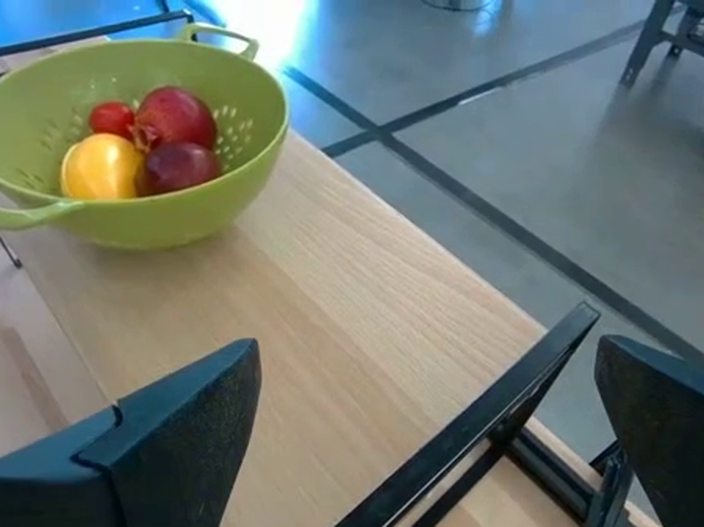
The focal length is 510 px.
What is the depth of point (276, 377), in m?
0.245
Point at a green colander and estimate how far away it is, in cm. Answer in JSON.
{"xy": [25, 124], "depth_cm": 27.0}
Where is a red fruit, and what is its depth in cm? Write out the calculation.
Pixel: (182, 164)
Edge pixels: (138, 173), (218, 159)
Apparent size = sqrt((218 - 138)^2 + (173 - 159)^2) = 81 px
Actual size ≈ 4.2 cm
Distance from the camera = focal length * actual size / apparent size = 510 * 4.2 / 81 = 26.4 cm
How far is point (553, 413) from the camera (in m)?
1.395
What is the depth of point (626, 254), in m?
1.854
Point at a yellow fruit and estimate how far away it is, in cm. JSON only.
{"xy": [102, 163], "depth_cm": 26.8}
